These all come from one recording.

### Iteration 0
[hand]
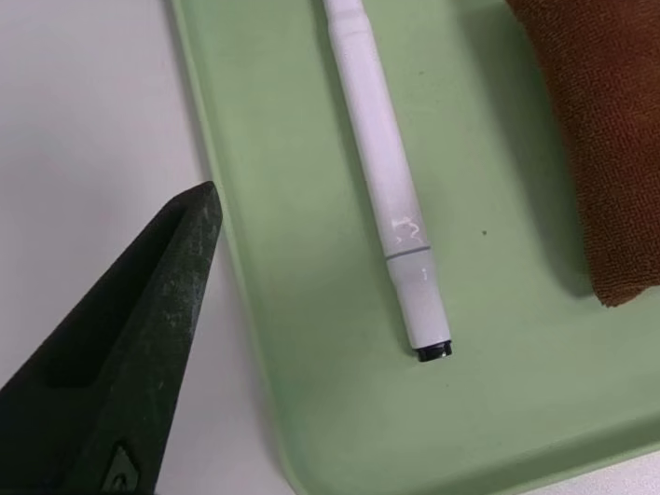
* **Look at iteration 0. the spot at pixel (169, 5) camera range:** 9.2 inches
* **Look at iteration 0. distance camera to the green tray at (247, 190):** 8.6 inches

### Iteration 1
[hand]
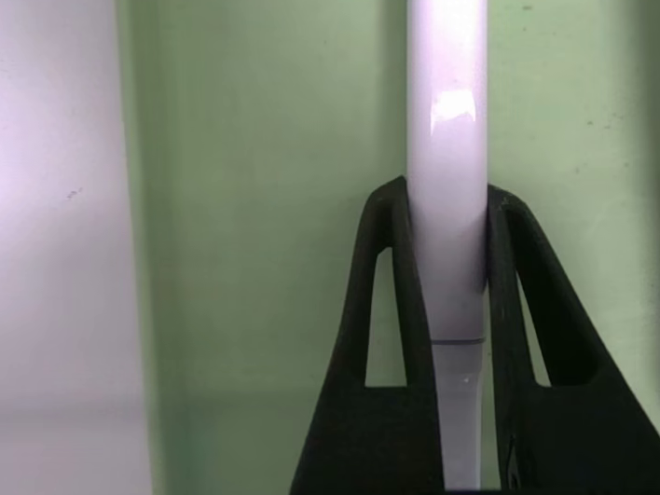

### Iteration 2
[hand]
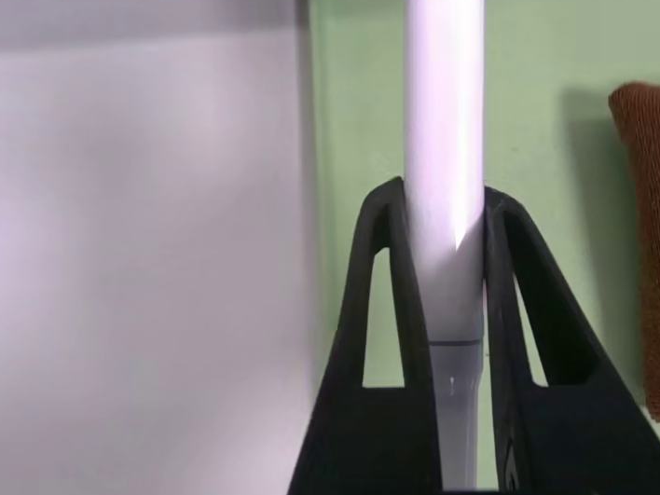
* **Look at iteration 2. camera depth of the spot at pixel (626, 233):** 9.0 inches

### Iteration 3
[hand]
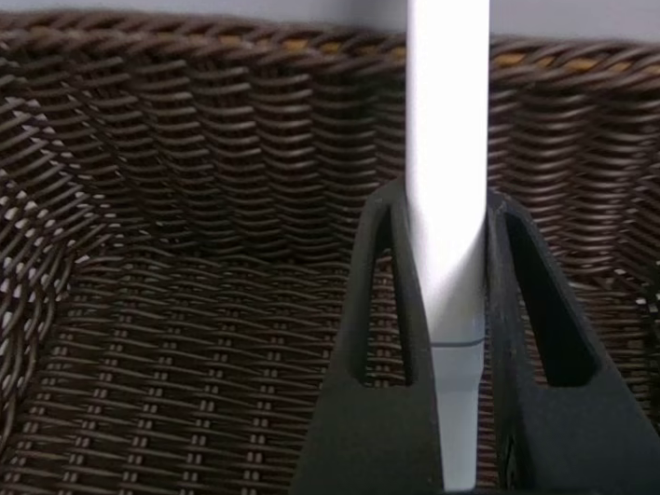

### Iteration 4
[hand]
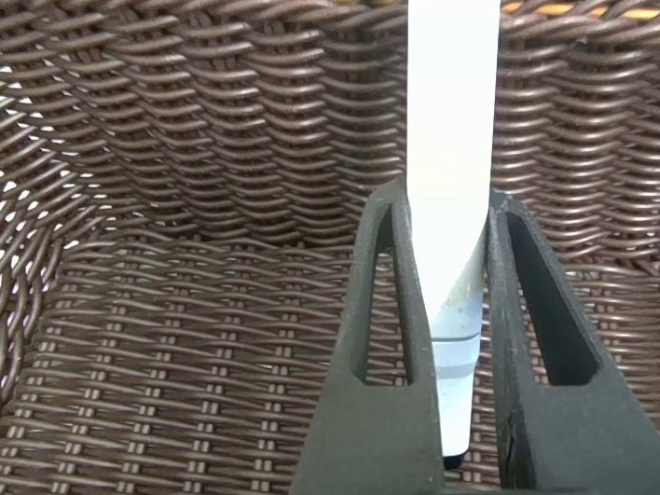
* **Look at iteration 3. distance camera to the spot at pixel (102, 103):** 8.1 inches
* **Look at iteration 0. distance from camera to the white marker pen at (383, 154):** 8.0 inches

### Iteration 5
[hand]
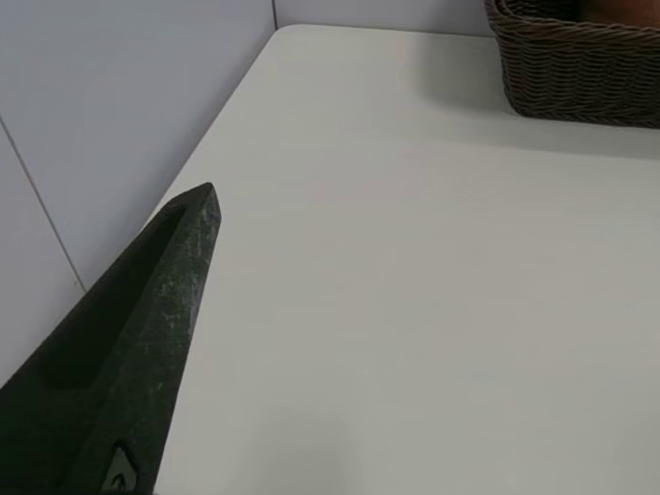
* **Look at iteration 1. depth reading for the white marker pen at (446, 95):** 5.3 inches
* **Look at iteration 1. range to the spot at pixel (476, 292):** 5.4 inches
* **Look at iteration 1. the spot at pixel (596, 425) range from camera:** 3.5 inches
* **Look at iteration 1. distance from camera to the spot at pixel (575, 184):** 4.7 inches
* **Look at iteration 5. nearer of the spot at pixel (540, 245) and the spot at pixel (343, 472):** The spot at pixel (343, 472)
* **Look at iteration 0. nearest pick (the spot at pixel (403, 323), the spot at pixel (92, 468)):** The spot at pixel (92, 468)
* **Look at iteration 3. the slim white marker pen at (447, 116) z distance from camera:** 5.2 inches
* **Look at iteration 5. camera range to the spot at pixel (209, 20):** 20.5 inches
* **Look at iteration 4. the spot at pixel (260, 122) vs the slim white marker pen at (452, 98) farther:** The spot at pixel (260, 122)
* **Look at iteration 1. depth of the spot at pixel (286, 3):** 4.9 inches
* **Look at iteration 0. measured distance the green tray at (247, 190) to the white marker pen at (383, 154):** 2.0 inches
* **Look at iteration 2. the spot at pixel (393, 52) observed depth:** 9.8 inches
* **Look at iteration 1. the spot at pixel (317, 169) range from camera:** 5.0 inches
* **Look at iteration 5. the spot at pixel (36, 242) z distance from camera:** 13.9 inches
